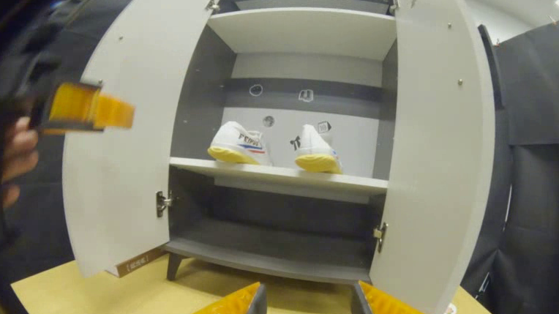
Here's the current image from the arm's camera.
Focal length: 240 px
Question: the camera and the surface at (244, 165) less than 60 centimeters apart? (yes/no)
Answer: yes

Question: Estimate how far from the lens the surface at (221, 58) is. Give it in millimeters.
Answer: roughly 660 millimeters

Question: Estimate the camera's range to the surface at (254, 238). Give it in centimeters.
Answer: roughly 52.6 centimeters

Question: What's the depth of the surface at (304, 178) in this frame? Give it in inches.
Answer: roughly 16.2 inches

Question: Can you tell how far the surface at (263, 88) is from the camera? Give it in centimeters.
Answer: roughly 73.3 centimeters

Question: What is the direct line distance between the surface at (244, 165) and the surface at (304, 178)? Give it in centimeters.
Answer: roughly 11.6 centimeters

